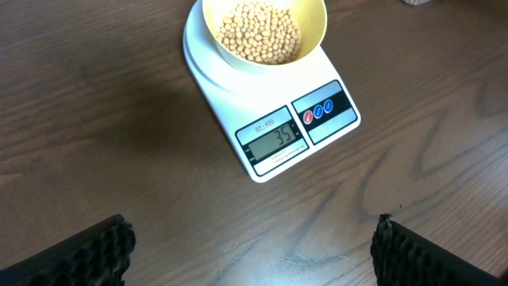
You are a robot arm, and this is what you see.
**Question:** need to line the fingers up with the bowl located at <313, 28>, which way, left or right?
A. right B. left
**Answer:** A. right

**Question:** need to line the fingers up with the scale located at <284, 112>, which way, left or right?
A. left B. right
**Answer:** B. right

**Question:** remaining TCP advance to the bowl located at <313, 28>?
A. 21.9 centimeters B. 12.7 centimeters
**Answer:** A. 21.9 centimeters

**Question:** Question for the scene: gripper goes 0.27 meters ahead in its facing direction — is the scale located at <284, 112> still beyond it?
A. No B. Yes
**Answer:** A. No

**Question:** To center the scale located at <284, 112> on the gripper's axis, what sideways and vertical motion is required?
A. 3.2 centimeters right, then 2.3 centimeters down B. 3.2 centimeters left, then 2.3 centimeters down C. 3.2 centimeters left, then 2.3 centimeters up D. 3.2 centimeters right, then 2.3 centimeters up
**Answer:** A. 3.2 centimeters right, then 2.3 centimeters down

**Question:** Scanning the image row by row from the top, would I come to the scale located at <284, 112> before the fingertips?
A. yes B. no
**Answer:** A. yes

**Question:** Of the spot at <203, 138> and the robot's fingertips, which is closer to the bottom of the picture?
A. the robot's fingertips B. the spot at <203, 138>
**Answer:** A. the robot's fingertips

